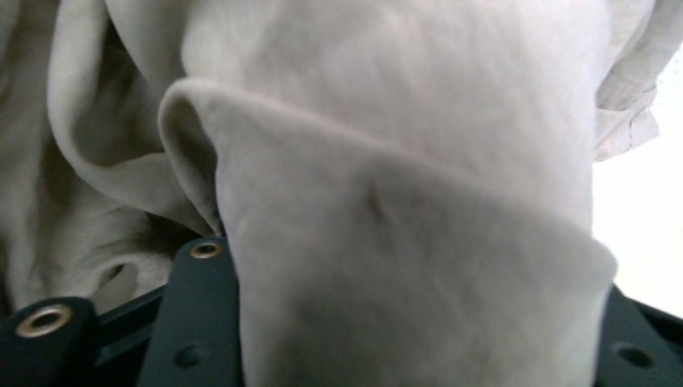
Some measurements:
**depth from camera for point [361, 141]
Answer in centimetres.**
Somewhere near 5.5 cm.

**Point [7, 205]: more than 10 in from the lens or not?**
no

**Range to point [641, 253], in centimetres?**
I'd say 16.1 cm.

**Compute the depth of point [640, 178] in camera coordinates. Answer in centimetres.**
The camera is 17.0 cm from point [640, 178].

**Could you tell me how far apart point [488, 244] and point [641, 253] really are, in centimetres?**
That's roughly 16.2 cm.

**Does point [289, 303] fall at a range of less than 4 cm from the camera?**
no

